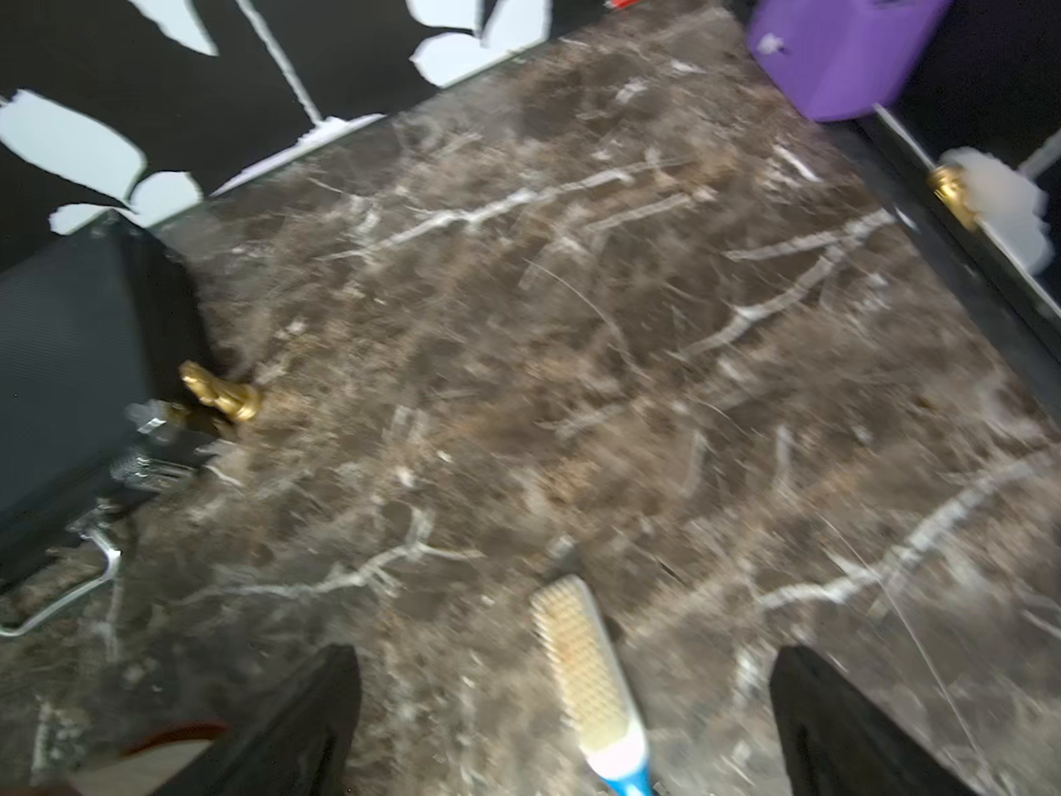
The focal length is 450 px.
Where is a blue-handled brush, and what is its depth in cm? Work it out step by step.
Pixel: (597, 700)
Endpoints: (563, 703), (625, 680)
Size in pixels = √((625 - 563)² + (703 - 680)²) = 66 px
Real size ≈ 3.6 cm
Distance = focal length · real size / size in pixels = 450 · 3.6 / 66 = 24.5 cm
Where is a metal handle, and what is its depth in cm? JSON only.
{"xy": [98, 534], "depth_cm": 32.0}
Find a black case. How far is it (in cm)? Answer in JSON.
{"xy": [67, 424], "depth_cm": 30.1}
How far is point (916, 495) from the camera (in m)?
0.262
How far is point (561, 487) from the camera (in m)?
0.296
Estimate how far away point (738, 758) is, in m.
0.238
